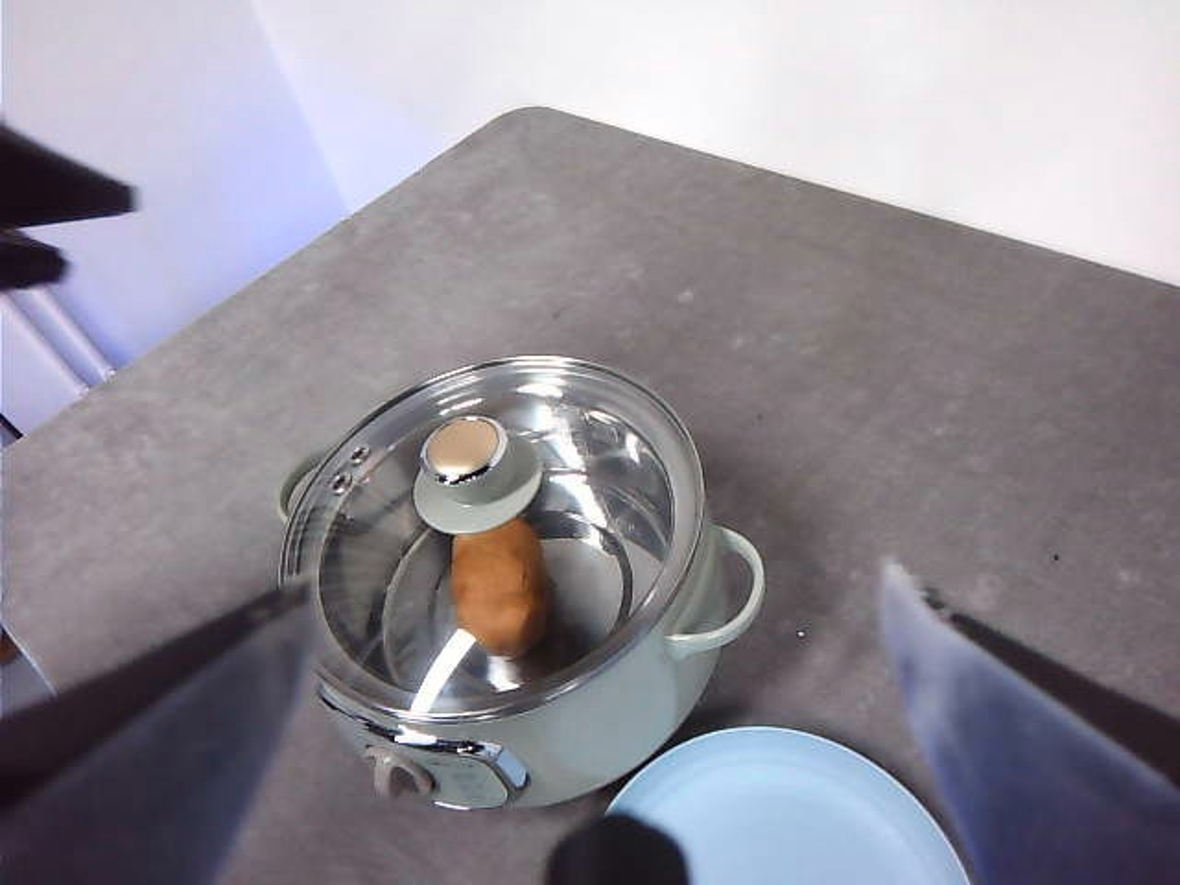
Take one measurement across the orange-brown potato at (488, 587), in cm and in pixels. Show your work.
Physical size ≈ 5.4 cm
Opposite edges: (452, 587), (546, 587)
Size in pixels = 546 - 452 = 94 px
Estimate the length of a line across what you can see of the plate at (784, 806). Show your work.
Physical size ≈ 16.2 cm
Opposite edges: (611, 805), (920, 805)
Size in pixels = 920 - 611 = 309 px
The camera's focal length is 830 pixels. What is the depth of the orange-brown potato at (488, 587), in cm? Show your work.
Depth = focal length · physical size / size in pixels = 830 · 5.4 / 94 = 47.7 cm
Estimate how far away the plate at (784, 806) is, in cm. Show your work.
Depth = focal length · physical size / size in pixels = 830 · 16.2 / 309 = 43.5 cm
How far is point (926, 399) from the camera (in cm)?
62.8
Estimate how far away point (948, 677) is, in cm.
11.3
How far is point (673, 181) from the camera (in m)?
0.881
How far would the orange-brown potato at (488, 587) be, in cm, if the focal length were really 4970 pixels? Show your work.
Depth = focal length · physical size / size in pixels = 4970 · 5.4 / 94 = 285.5 cm
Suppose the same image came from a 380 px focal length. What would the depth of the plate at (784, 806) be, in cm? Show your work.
Depth = focal length · physical size / size in pixels = 380 · 16.2 / 309 = 19.9 cm
